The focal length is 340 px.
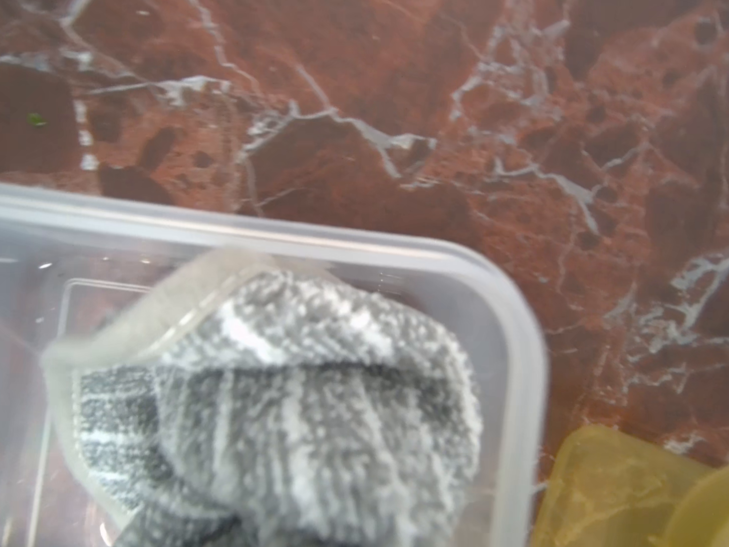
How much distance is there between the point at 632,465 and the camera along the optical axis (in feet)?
0.480

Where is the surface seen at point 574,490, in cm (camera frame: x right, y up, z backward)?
(8.7, -8.4, -14.4)

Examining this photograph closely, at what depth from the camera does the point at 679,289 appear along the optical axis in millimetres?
152

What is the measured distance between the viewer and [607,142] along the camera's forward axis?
0.497 feet

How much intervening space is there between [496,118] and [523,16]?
0.145 ft

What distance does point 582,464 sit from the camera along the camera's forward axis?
5.67 inches

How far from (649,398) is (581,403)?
0.030 meters

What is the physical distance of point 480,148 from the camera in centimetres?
14.7

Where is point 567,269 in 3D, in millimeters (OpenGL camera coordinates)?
(86, 2, -148)

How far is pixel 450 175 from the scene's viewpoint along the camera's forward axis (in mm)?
145

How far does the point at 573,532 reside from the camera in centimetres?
14.3

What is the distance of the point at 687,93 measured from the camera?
0.156m

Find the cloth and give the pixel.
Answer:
(297,389)

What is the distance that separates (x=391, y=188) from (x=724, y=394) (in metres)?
0.165

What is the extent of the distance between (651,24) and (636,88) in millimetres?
28
